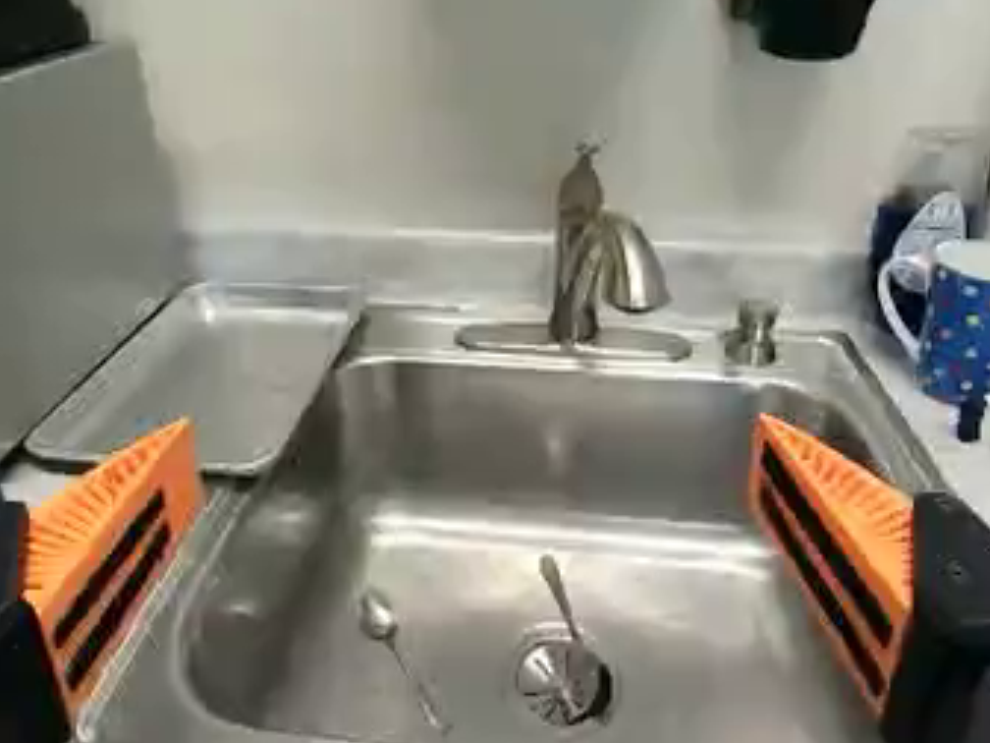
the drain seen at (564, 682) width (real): 4 in
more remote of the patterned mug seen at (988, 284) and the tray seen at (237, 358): the tray
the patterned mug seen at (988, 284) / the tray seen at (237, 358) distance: 28 in
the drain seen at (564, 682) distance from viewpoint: 25 in
